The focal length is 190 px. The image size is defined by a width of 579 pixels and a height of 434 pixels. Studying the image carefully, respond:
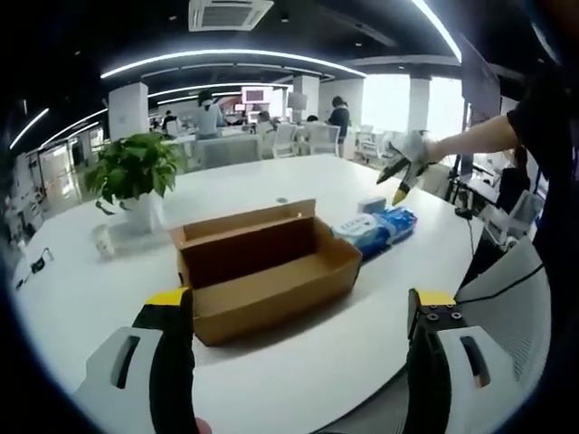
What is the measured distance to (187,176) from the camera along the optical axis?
92.7cm

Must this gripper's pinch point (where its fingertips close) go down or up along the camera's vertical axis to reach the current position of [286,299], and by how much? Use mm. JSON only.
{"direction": "down", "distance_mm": 75}

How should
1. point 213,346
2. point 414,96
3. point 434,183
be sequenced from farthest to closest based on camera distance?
point 414,96
point 434,183
point 213,346

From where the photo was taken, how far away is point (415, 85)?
142.93 inches

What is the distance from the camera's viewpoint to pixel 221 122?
2518 mm

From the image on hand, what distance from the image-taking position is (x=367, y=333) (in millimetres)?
256

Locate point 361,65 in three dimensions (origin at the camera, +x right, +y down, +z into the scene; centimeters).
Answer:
(185.2, -421.7, 421.1)

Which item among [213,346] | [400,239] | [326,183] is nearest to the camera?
[213,346]

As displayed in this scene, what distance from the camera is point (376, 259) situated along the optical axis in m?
0.419

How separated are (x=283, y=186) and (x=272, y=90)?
313.8 centimetres

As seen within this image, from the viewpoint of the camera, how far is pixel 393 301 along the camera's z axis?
12.17 inches

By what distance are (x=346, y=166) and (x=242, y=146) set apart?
0.676m

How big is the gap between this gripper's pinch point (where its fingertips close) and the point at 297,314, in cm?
19.8

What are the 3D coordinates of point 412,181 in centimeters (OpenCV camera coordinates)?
(29.9, -7.5, 43.7)

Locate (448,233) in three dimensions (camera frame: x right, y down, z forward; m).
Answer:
(0.513, 0.082, 0.503)

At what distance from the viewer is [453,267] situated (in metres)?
0.368

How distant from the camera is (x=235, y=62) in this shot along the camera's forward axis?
4.005 m

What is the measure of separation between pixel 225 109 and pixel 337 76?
405.4cm

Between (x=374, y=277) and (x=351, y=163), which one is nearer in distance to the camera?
(x=374, y=277)

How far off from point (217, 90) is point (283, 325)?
707.9 cm

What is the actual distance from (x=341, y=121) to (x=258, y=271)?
11.536 feet

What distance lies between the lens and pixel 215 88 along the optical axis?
5147 millimetres

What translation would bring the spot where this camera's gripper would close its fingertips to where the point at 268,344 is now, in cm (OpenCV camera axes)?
(-4.4, 15.7, 11.7)

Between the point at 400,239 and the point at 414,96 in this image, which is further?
the point at 414,96

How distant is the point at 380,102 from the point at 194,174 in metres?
5.627

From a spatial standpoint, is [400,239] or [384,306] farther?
[400,239]

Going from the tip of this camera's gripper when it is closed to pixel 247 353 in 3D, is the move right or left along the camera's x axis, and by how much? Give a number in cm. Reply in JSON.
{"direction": "left", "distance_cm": 7.4}
